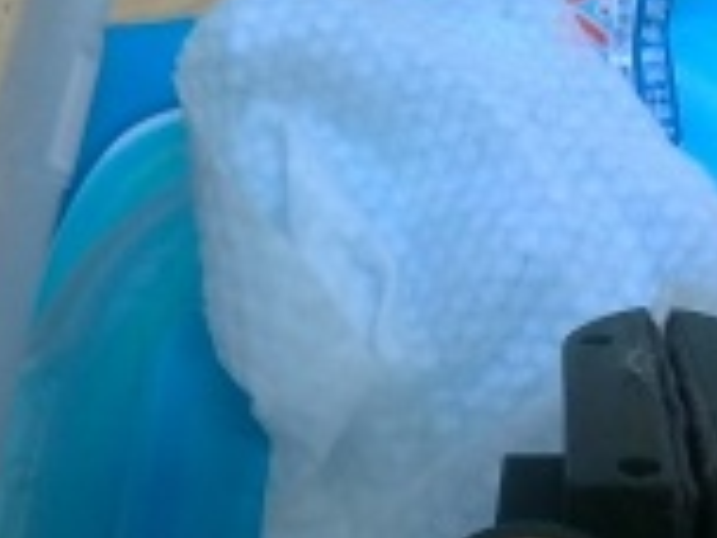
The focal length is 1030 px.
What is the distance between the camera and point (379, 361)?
approximately 0.12 meters
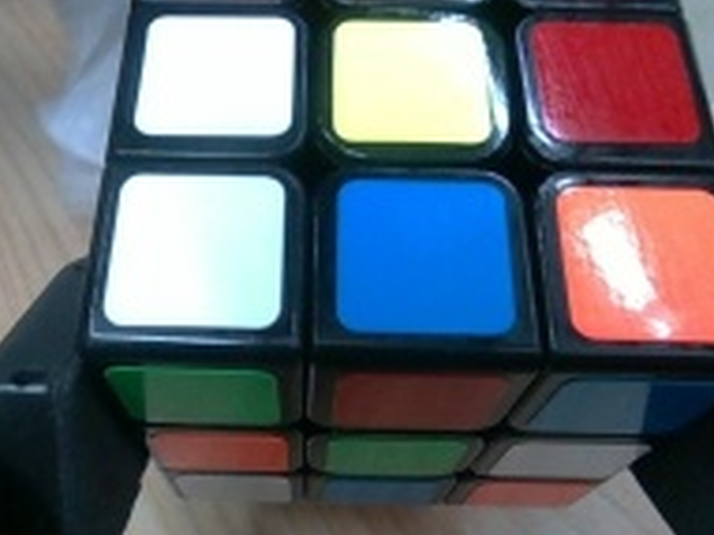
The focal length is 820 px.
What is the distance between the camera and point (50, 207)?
approximately 0.17 meters
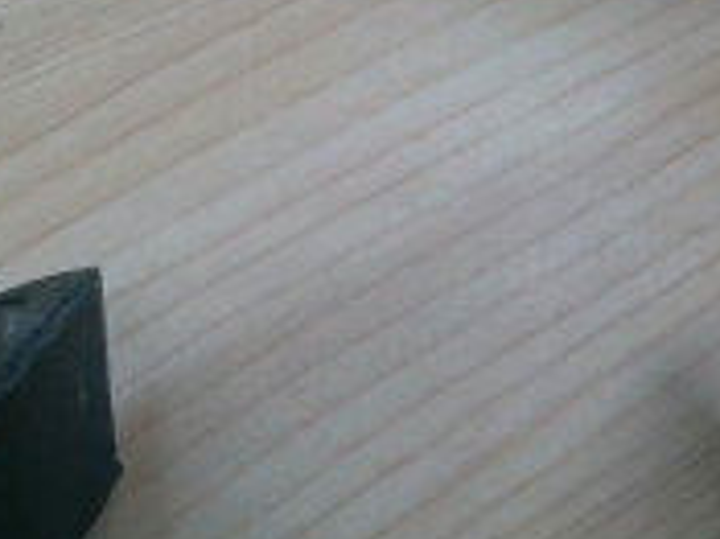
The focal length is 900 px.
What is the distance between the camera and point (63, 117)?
approximately 0.13 meters
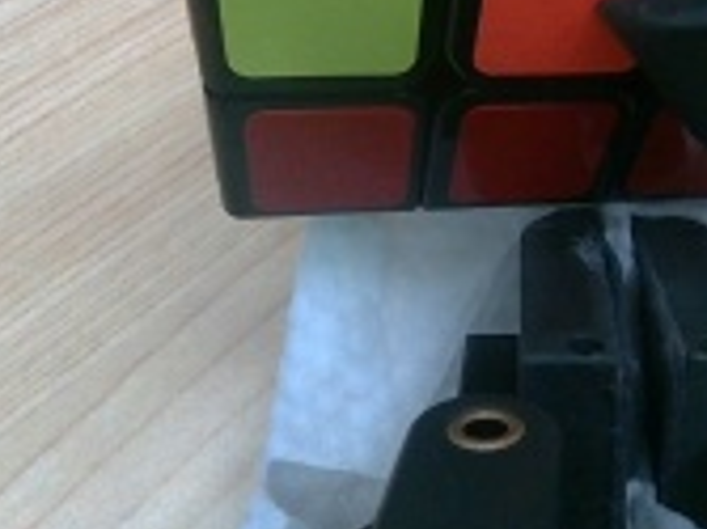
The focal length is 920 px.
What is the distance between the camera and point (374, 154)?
approximately 0.08 meters
